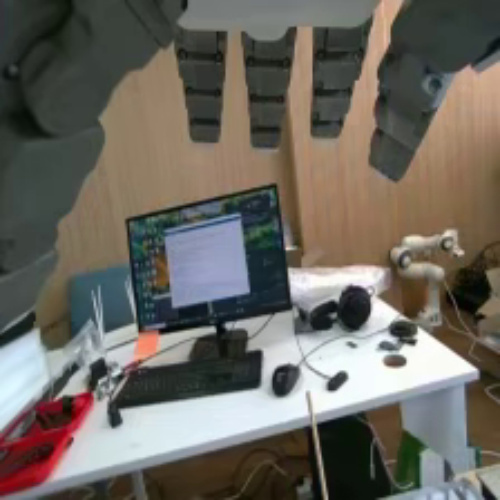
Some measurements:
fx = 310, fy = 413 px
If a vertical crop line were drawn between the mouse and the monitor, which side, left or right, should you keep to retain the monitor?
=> Left
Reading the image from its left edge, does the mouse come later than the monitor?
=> Yes
